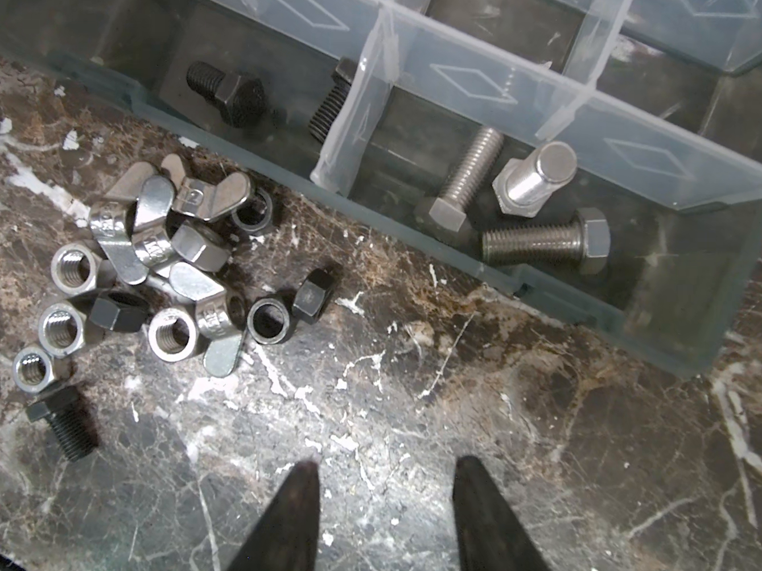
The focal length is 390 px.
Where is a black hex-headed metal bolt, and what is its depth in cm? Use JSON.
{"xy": [56, 408], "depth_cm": 18.0}
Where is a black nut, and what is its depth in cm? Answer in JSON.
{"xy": [317, 284], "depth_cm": 16.9}
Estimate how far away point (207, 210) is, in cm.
17.7
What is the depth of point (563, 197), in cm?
18.3
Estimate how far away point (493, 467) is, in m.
0.182
